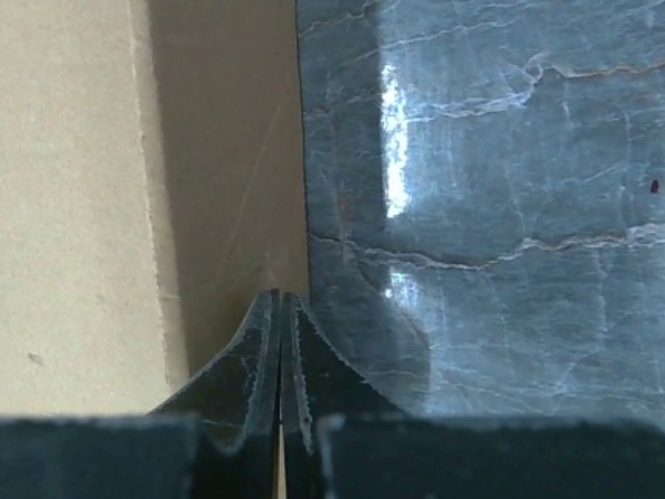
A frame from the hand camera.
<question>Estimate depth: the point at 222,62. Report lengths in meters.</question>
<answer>approx. 0.134 m</answer>
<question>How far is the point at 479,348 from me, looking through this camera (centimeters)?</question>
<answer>approx. 16.8 cm</answer>
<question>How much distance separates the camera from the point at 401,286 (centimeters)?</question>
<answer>approx. 17.3 cm</answer>
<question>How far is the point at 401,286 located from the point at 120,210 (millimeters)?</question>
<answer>approx. 81 mm</answer>
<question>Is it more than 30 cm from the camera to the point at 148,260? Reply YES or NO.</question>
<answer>NO</answer>
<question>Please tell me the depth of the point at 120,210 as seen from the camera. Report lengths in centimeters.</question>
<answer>approx. 12.9 cm</answer>
